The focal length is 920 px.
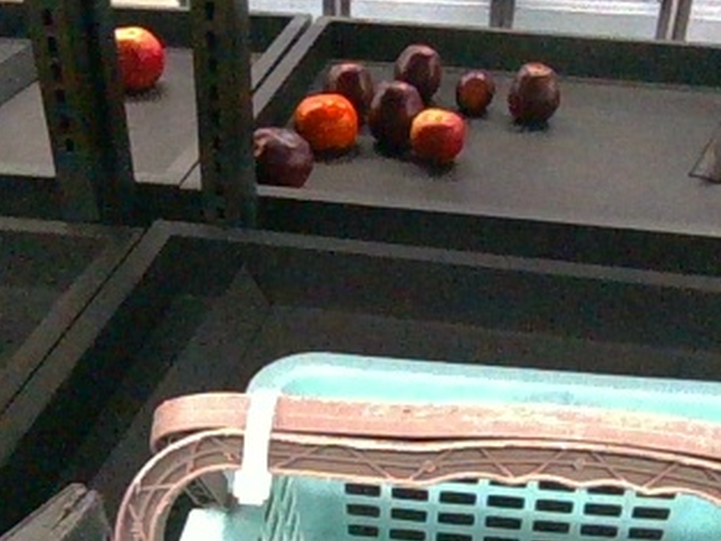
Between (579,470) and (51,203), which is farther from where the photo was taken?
(51,203)

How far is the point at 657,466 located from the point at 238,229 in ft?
2.33

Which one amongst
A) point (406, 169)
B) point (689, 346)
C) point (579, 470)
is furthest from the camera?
point (406, 169)

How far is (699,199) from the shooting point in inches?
46.24

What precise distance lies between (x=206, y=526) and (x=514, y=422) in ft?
0.51

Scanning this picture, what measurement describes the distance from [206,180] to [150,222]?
4.96 inches

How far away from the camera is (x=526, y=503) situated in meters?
0.53

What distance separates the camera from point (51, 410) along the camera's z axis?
2.290 ft

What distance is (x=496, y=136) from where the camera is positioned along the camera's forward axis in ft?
4.50

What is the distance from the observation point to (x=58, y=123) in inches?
35.73

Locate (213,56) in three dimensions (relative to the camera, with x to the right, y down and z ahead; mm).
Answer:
(-135, -196, 863)

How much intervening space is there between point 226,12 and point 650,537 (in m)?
0.57

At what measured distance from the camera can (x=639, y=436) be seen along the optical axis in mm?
281

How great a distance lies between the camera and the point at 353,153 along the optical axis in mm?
1308

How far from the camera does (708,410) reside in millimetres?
483

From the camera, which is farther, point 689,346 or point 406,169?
point 406,169

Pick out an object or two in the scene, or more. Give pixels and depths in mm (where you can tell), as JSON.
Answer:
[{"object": "handle", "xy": [577, 440], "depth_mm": 278}, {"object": "basket", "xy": [530, 383]}]

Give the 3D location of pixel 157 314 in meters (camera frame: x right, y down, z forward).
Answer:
(-0.195, 0.043, 0.893)
